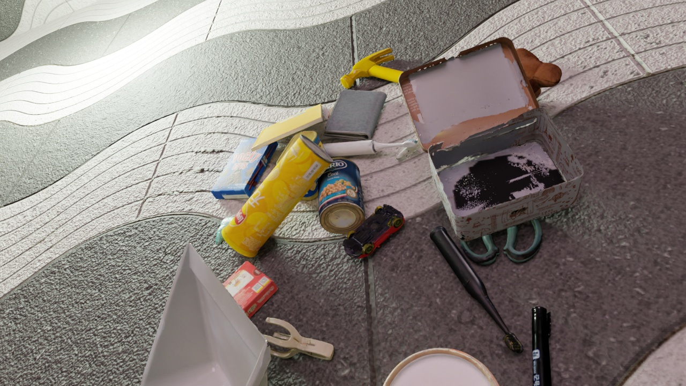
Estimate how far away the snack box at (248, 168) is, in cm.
101.2
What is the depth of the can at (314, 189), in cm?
89.8
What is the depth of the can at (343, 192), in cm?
81.4
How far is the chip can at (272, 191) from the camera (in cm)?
81.2
